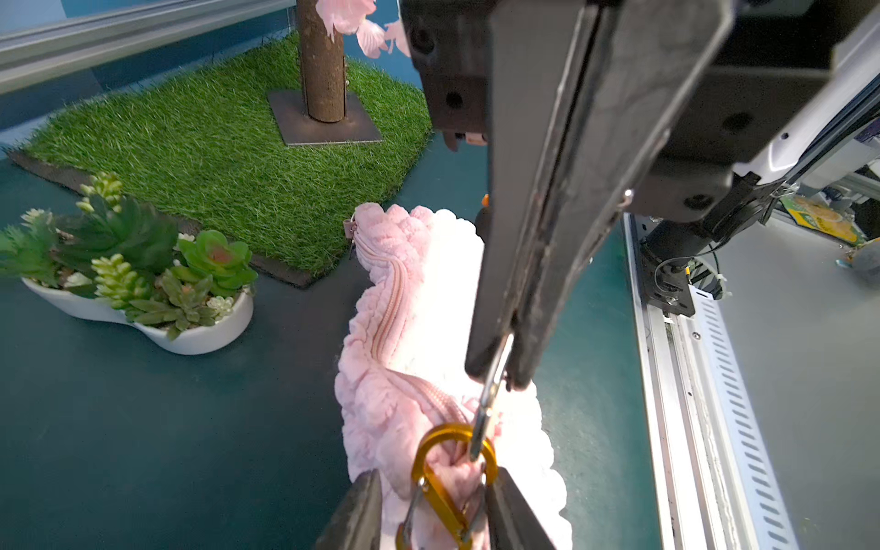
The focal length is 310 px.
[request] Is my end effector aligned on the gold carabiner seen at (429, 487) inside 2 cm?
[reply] yes
